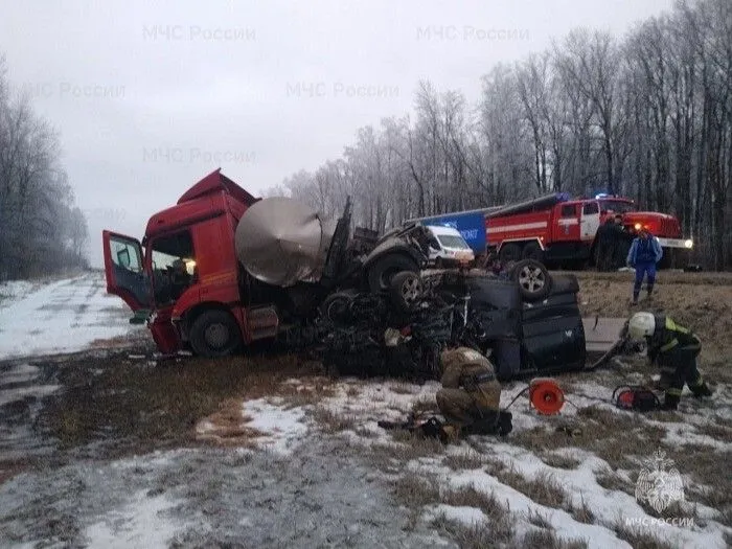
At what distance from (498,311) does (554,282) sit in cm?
102

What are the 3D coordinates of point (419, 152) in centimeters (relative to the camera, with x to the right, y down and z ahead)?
(403, -917, 4378)

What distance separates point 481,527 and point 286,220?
6858 millimetres

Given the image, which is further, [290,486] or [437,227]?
[437,227]

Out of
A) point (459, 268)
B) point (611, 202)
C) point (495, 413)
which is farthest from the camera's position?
point (611, 202)

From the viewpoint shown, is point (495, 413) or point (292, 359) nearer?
point (495, 413)

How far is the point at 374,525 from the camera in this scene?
11.9 feet

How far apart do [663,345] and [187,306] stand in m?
7.11

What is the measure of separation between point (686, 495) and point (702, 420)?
2.28 meters

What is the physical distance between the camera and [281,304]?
33.0 ft

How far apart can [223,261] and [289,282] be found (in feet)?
3.99

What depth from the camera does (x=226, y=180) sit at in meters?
10.2

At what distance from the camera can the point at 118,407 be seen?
6.92m

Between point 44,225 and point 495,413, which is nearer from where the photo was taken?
point 495,413

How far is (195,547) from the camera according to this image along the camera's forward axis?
10.9ft

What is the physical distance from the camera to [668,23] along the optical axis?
32781 mm

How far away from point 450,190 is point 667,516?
38.1 metres

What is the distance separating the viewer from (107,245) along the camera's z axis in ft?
34.5

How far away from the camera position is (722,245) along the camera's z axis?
2764 cm

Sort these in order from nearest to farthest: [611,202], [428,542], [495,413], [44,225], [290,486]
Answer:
[428,542]
[290,486]
[495,413]
[611,202]
[44,225]

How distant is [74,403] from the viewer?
285 inches

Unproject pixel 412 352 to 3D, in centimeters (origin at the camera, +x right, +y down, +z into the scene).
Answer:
(63, 107, 795)

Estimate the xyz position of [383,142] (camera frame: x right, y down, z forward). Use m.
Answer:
(1.44, -11.02, 48.88)
